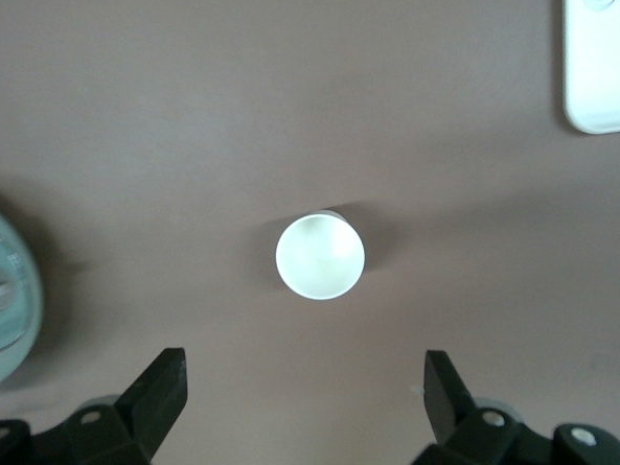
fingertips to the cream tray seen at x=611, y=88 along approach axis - 0.248 metres
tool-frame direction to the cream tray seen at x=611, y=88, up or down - up
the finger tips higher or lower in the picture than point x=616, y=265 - lower
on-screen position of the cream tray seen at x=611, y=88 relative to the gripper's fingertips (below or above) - above
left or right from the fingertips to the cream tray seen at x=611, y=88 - right
